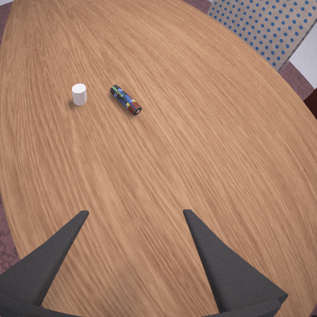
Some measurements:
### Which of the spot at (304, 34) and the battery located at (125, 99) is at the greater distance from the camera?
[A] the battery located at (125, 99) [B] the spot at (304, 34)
[B] the spot at (304, 34)

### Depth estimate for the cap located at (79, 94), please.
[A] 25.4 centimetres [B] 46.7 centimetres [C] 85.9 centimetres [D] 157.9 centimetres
[A] 25.4 centimetres

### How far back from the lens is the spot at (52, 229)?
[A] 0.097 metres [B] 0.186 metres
[B] 0.186 metres

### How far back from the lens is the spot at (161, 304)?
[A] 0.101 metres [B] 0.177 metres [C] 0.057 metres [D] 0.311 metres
[B] 0.177 metres

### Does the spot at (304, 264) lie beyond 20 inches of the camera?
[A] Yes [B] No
[B] No

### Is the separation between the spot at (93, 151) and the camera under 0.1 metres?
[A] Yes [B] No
[B] No

